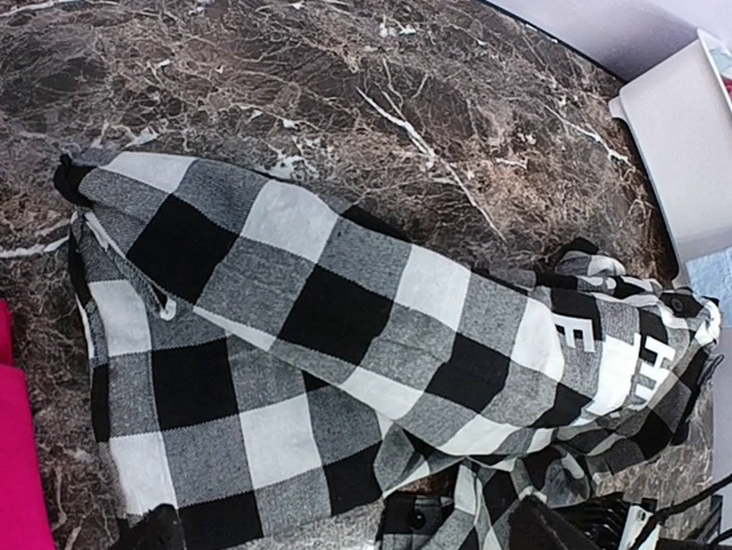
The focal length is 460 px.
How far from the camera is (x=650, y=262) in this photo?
1.683ft

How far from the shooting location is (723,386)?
0.603 meters

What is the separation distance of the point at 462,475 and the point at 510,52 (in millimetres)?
415

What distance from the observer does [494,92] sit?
0.405 m

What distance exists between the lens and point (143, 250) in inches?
7.43

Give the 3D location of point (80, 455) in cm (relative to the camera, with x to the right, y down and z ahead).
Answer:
(-14.6, 9.3, 19.0)

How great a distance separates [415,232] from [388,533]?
0.674ft

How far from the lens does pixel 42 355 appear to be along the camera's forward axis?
190 mm

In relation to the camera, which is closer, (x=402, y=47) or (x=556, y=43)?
(x=402, y=47)

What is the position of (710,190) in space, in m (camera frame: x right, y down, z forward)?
(0.425, -0.106, 0.448)

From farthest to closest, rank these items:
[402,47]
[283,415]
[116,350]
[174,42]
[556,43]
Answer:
[556,43] > [402,47] > [174,42] > [283,415] > [116,350]

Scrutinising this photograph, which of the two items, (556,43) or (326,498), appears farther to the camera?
(556,43)

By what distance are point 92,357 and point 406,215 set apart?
0.222 metres

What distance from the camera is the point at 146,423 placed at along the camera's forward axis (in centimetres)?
19.4

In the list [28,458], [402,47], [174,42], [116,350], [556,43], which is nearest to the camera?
[28,458]

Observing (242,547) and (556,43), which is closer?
(242,547)

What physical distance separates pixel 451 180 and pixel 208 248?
217 millimetres

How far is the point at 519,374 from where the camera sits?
0.231m

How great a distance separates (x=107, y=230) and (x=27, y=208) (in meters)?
0.066

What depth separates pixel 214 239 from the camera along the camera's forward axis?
0.196 metres

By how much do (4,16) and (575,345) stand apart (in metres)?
0.422

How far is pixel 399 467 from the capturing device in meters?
0.260

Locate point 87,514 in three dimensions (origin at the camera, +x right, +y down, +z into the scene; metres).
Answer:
(-0.144, 0.125, 0.185)
